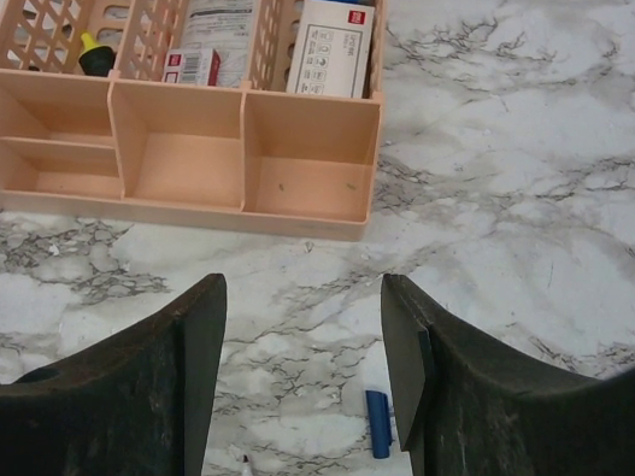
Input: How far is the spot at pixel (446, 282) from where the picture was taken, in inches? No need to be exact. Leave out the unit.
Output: 13
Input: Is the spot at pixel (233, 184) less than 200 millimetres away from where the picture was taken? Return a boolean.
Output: False
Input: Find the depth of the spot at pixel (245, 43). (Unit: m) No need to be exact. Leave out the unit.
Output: 0.37
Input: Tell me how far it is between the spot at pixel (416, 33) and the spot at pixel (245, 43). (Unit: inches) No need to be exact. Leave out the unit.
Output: 6
